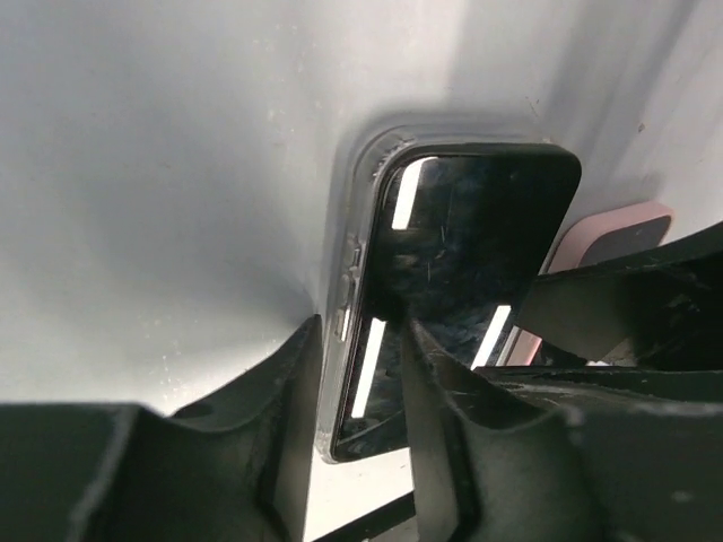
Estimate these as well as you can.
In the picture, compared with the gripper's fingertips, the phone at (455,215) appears higher.
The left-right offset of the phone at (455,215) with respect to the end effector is 2.9 centimeters right.
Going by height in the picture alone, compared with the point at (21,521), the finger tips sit higher.
